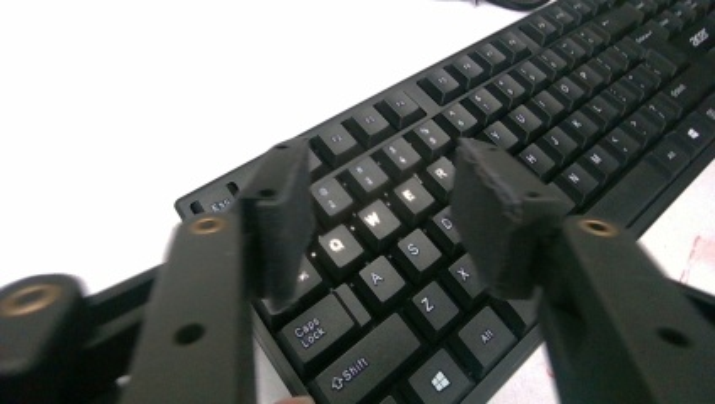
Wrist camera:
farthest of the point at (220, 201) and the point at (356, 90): The point at (356, 90)
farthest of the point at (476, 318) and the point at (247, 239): The point at (476, 318)
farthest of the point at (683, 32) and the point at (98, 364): The point at (683, 32)
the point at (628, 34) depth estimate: 22.9 centimetres
